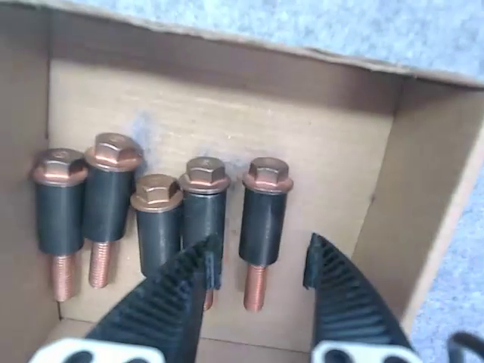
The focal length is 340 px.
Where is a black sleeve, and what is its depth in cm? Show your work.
Pixel: (262, 223)
Endpoints: (241, 225), (282, 231)
Apparent size = sqrt((282 - 241)^2 + (231 - 225)^2) = 41 px
Actual size ≈ 1.7 cm
Distance from the camera = focal length * actual size / apparent size = 340 * 1.7 / 41 = 14.1 cm
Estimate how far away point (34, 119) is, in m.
0.128
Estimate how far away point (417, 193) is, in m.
0.118
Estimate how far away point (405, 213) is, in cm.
12.4
